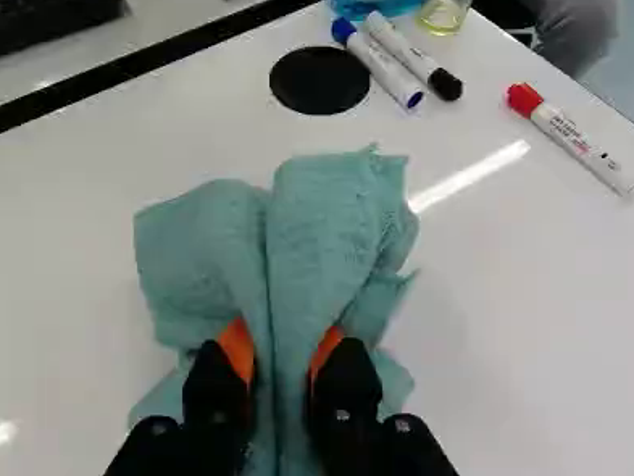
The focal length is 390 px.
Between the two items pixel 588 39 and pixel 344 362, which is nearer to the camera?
pixel 344 362

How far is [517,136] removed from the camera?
0.337 metres

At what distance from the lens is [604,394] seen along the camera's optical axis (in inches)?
9.31

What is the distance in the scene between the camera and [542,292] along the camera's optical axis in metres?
0.267

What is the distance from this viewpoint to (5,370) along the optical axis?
0.703 ft

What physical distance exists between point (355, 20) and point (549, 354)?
343 mm

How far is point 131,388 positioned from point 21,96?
11.29 inches

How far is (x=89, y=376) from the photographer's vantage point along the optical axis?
218mm

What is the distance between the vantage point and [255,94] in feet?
1.138

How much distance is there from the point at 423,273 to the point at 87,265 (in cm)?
23.2

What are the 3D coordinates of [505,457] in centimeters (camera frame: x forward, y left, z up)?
(21.5, -10.4, -12.2)

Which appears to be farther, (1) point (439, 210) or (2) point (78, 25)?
(2) point (78, 25)

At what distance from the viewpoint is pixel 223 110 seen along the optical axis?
0.335 meters

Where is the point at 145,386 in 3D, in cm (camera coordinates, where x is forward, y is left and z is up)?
(21.7, 10.3, -8.9)

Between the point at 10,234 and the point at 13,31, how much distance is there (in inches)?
8.28

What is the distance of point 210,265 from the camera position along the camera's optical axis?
14.0 cm

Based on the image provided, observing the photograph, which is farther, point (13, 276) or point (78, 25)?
point (78, 25)

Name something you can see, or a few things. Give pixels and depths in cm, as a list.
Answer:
- blue marker (376,62): 35.5 cm
- green towel (308,239): 13.4 cm
- red marker (568,139): 32.4 cm
- black marker (415,58): 35.7 cm
